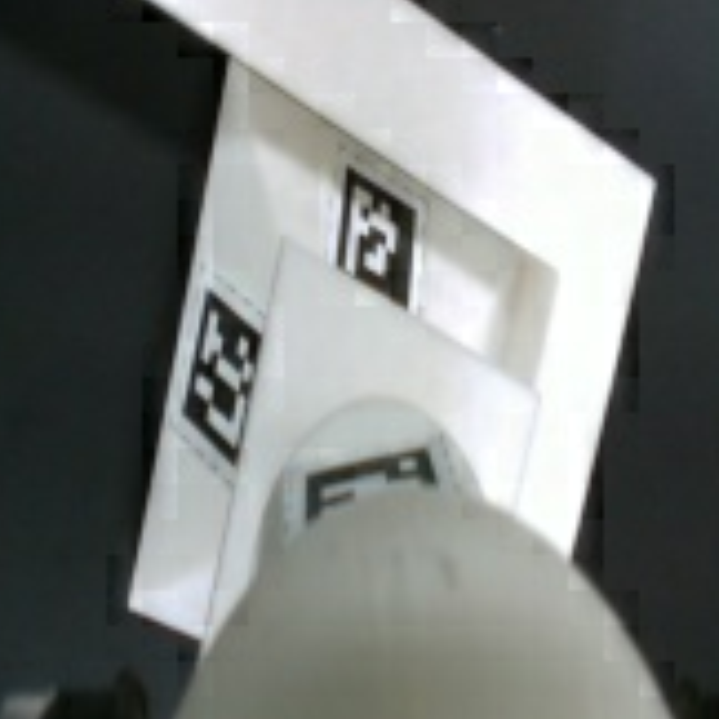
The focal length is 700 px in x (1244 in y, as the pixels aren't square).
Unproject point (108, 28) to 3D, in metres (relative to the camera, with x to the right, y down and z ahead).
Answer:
(-0.063, -0.047, 0.178)

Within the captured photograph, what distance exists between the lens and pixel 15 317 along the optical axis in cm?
18.2

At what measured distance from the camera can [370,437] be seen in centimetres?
12.8

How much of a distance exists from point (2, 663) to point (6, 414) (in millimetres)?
39

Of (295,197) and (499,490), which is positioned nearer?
(499,490)

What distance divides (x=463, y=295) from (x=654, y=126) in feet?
0.219

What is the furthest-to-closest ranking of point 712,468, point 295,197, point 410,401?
1. point 712,468
2. point 295,197
3. point 410,401

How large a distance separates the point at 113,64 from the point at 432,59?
0.266ft

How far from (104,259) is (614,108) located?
14.4 centimetres

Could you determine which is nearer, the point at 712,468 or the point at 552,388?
the point at 552,388

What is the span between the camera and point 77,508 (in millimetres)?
190

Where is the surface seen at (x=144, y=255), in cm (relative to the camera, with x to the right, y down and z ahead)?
(-5.7, -1.5, 18.6)

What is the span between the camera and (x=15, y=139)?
0.581 feet

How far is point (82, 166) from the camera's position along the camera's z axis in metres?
0.181

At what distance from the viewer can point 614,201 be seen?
0.178m

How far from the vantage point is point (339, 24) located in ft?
0.519

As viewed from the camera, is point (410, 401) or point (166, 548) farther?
point (166, 548)

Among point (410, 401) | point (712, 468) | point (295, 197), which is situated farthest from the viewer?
point (712, 468)

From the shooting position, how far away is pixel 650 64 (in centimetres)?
20.4

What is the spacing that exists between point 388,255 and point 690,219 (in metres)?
0.097

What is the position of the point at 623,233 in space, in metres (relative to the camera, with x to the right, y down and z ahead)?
(0.067, -0.018, 0.179)

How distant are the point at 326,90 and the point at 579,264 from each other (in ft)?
0.226

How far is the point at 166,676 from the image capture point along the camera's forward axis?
0.657ft
